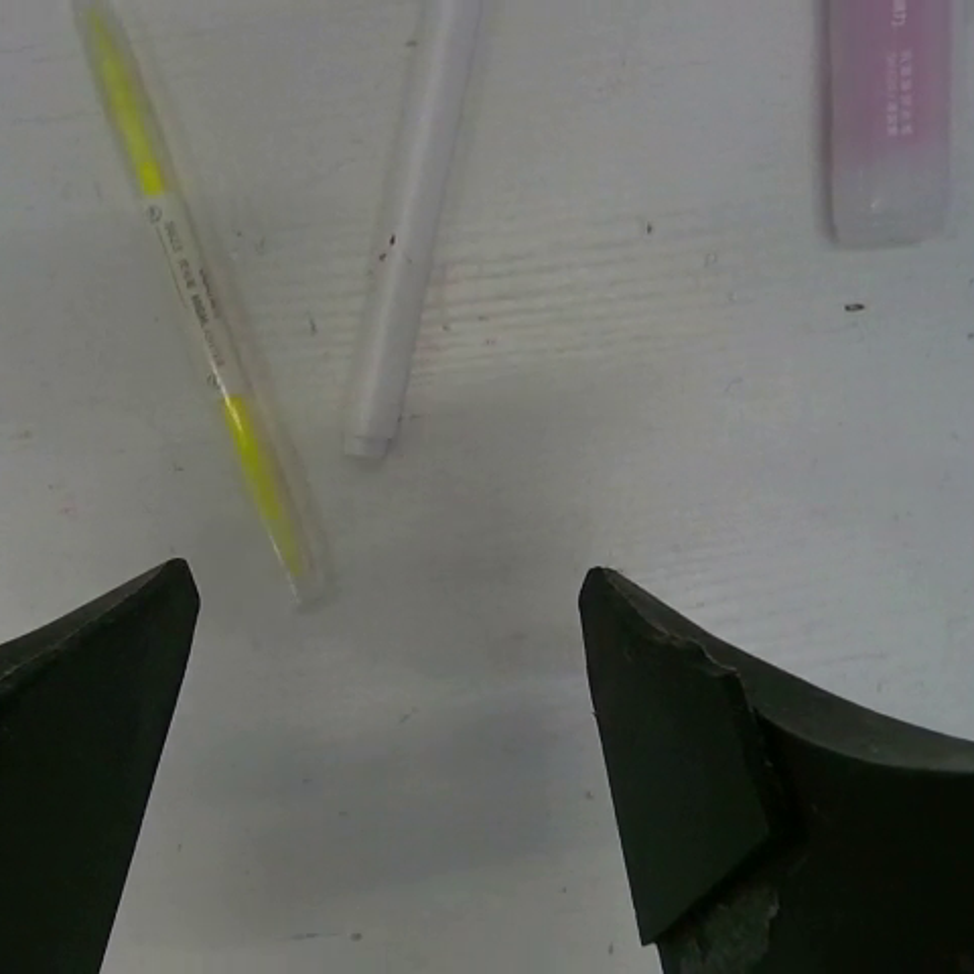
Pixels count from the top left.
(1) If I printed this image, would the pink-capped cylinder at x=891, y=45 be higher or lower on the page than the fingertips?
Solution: higher
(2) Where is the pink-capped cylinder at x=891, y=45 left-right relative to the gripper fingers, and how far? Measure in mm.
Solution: right 107 mm
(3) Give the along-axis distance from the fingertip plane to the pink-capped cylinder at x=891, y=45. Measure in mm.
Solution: 102 mm
